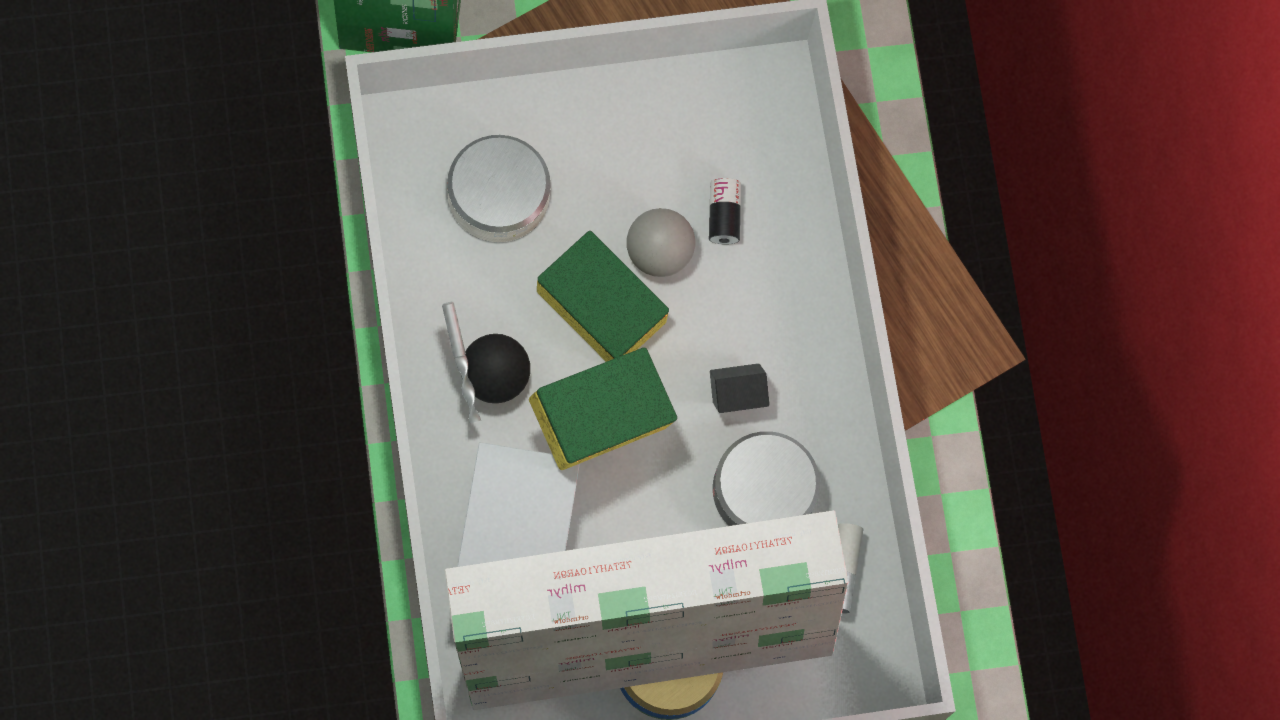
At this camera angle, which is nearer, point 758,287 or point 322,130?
point 758,287

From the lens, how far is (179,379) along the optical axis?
3.229 metres

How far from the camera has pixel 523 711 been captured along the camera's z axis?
227.5cm

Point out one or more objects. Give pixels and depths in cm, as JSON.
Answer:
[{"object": "box", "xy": [648, 610], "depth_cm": 205.1}]

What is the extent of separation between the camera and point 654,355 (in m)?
2.358

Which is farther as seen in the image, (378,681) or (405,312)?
(378,681)

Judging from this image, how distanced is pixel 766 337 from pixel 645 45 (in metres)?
0.265

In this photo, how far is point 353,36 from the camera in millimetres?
2380

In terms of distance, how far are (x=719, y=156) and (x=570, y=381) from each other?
0.901 ft

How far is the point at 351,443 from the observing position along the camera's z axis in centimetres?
322.2

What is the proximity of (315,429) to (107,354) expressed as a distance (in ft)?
0.823

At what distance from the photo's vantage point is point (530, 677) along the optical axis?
2.169 m

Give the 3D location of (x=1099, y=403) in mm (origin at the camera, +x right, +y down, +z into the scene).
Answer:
(480, 45, 2987)

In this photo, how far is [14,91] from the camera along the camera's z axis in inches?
130.17

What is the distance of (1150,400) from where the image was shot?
9.141 feet

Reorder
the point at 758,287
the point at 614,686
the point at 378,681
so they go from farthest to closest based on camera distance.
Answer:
the point at 378,681
the point at 758,287
the point at 614,686

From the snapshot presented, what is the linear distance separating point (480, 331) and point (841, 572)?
0.441 m

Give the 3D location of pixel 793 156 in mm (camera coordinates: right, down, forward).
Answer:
(129, -171, 2410)
